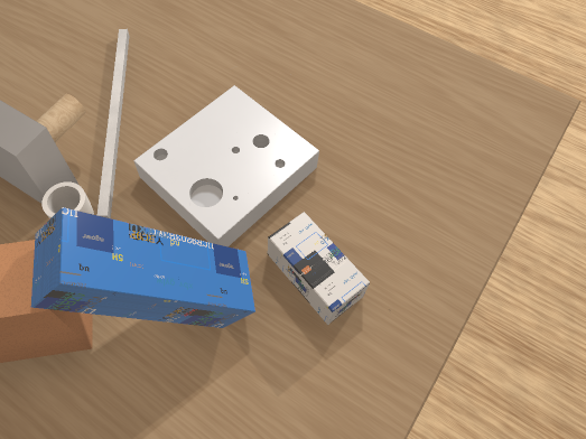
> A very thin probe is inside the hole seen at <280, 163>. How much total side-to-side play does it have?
1.0 cm
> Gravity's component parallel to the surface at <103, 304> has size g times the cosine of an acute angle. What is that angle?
0 deg
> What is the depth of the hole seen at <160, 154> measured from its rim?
1.0 cm
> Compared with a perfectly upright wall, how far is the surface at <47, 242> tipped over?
43 deg
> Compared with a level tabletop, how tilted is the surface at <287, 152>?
0 deg
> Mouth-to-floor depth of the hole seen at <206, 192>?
1.2 cm
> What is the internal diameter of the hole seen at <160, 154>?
1.4 cm
